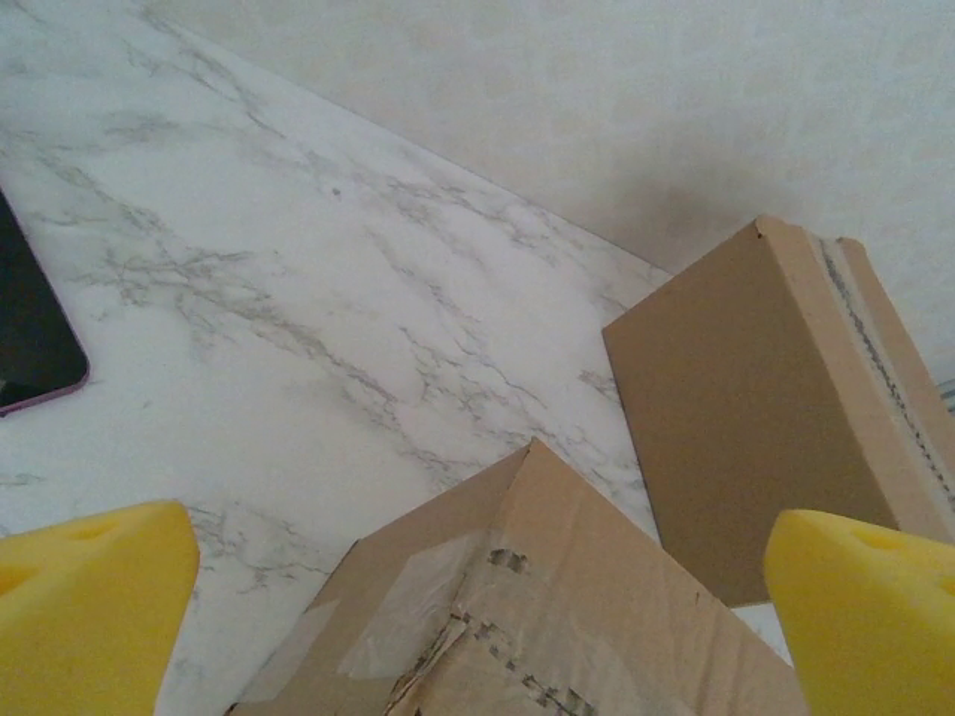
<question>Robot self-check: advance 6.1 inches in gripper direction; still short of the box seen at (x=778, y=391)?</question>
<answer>Yes</answer>
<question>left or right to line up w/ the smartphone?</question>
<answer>Left</answer>
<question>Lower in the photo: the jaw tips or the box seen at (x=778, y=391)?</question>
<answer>The jaw tips</answer>
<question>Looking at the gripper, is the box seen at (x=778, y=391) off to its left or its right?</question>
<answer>Right</answer>
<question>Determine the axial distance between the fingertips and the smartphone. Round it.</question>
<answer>6 inches</answer>
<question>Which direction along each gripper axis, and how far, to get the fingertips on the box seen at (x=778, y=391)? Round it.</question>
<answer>Right 7 inches, down 5 inches, forward 9 inches</answer>
